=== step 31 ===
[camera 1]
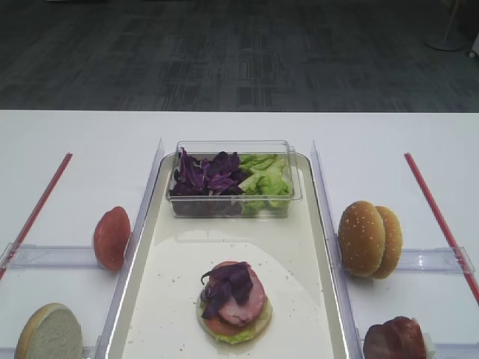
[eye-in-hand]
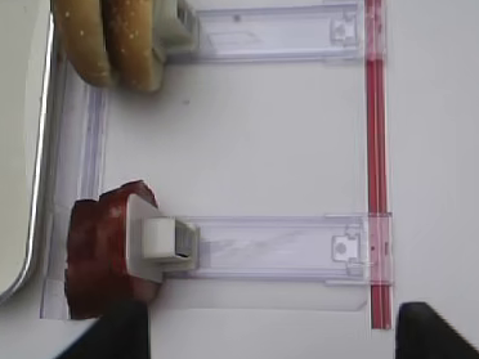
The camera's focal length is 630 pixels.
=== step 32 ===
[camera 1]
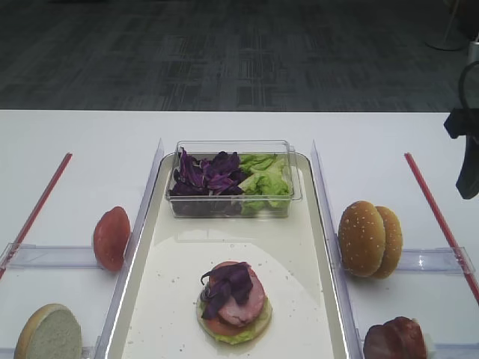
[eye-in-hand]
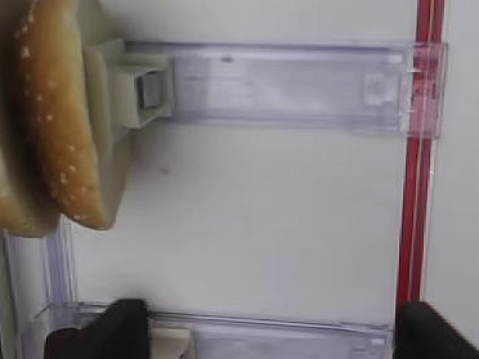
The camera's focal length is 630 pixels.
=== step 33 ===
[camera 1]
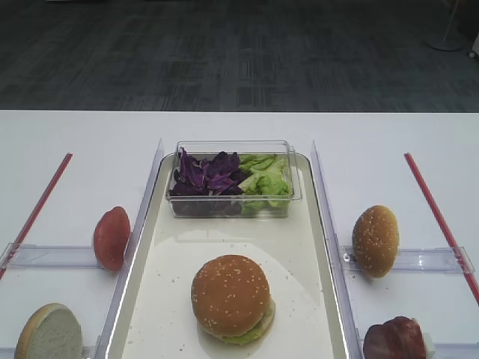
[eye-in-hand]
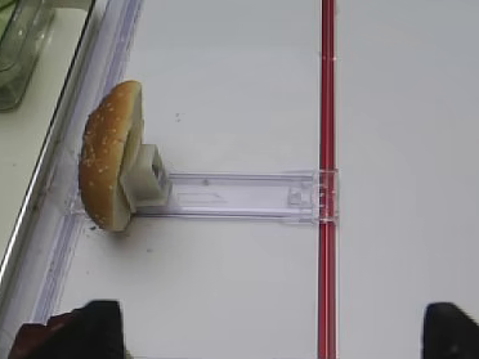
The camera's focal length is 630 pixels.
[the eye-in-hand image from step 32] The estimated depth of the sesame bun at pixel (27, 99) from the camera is 0.20 m.
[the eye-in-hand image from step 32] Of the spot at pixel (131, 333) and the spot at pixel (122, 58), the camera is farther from the spot at pixel (122, 58).
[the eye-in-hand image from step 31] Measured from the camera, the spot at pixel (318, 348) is 0.33 m away.
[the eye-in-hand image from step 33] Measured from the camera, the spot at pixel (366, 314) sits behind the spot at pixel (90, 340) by 0.25 m.
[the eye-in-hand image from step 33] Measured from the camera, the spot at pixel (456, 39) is 0.48 m away.
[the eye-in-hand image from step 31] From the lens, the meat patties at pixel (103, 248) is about 0.30 m away.
